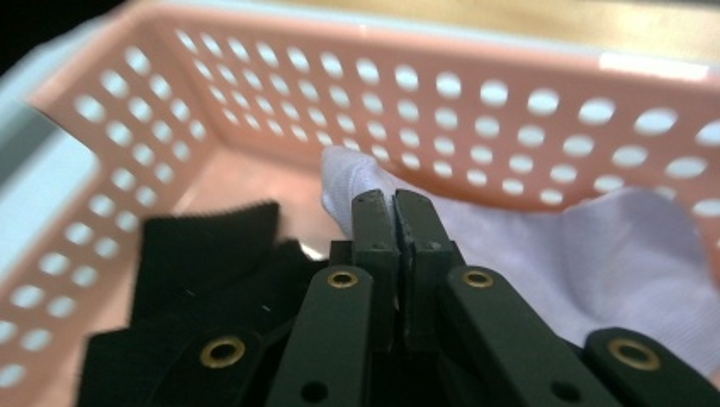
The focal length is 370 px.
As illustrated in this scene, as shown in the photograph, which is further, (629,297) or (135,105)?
(135,105)

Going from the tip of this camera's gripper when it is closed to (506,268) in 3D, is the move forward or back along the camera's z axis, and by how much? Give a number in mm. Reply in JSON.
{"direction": "forward", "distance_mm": 35}

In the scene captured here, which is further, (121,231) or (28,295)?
(121,231)

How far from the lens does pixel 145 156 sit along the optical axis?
0.177m

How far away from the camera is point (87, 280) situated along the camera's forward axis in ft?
0.546

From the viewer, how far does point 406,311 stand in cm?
8.3

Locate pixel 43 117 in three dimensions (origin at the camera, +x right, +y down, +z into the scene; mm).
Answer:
(-120, -32, 139)

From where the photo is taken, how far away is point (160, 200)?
190mm

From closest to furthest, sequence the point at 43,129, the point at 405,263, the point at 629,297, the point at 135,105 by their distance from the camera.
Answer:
the point at 405,263 → the point at 629,297 → the point at 43,129 → the point at 135,105

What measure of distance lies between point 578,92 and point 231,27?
12.6 cm

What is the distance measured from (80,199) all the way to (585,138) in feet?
0.644

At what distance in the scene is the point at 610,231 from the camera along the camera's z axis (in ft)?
0.377

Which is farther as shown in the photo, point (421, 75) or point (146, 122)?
point (146, 122)

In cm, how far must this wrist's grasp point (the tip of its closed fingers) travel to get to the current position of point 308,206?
8.3

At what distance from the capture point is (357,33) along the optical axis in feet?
0.408

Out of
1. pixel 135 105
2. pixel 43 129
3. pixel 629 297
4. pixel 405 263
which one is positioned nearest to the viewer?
pixel 405 263

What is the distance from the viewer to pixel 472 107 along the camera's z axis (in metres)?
0.127

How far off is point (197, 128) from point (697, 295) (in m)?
0.217

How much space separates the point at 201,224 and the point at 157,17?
0.306 feet

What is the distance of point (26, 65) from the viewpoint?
1.037ft

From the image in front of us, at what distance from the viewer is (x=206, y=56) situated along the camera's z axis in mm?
166

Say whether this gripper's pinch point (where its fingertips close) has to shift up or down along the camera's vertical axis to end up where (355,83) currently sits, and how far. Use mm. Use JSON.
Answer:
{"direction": "up", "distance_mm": 52}

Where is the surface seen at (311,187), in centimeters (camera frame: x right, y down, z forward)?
(-2.5, -0.8, 19.3)

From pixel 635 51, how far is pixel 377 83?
0.664ft

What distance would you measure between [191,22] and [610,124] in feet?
0.527

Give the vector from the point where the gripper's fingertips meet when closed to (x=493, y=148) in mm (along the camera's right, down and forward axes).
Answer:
(42, -27, 26)

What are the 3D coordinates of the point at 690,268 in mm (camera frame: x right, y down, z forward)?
(98, 20, 109)
